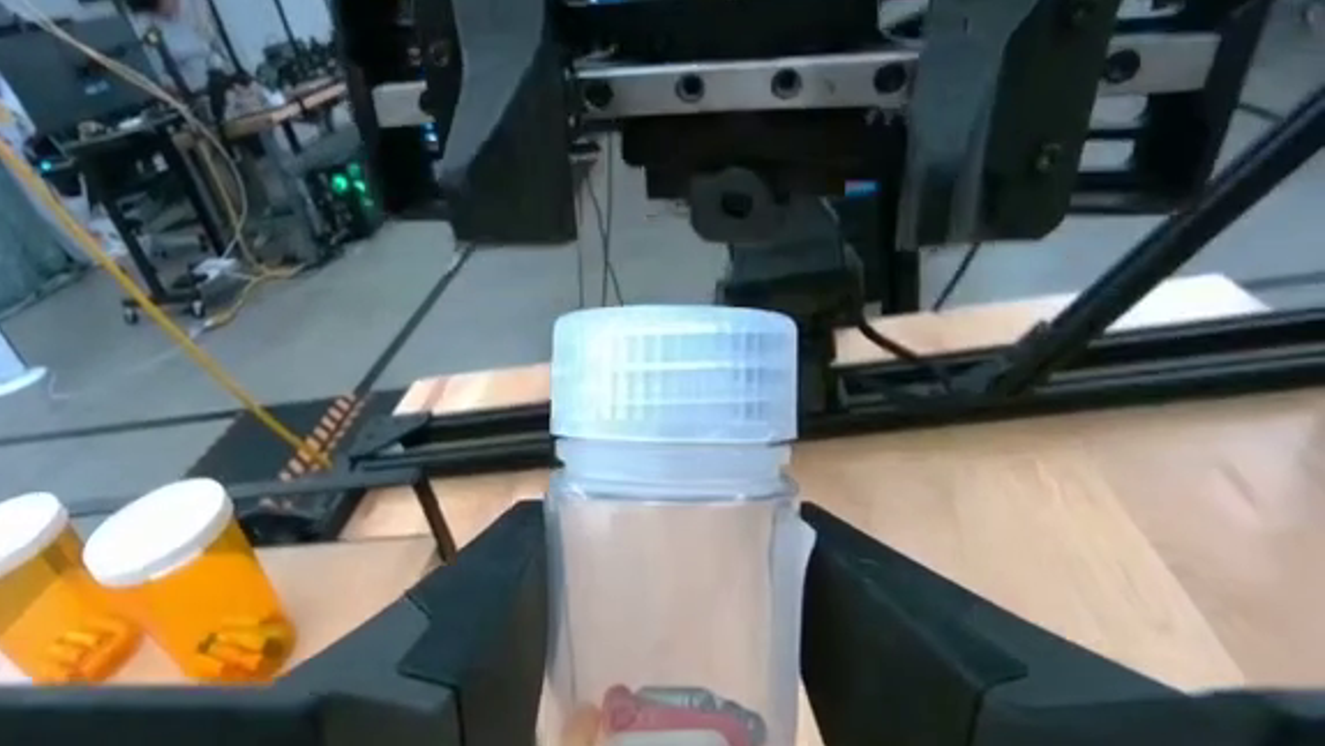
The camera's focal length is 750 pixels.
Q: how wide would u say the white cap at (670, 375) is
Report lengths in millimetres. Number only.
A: 16
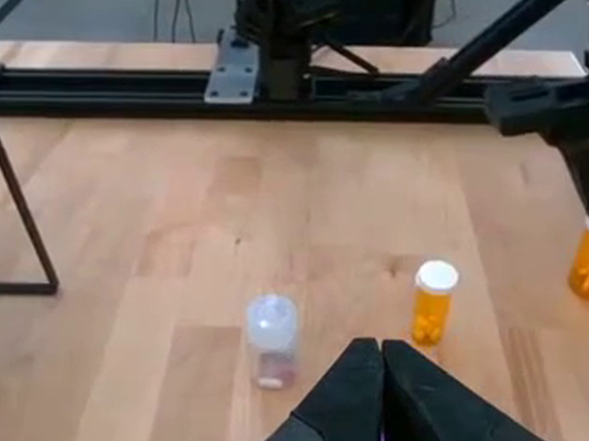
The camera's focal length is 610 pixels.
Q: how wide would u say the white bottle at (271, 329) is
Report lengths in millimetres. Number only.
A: 30
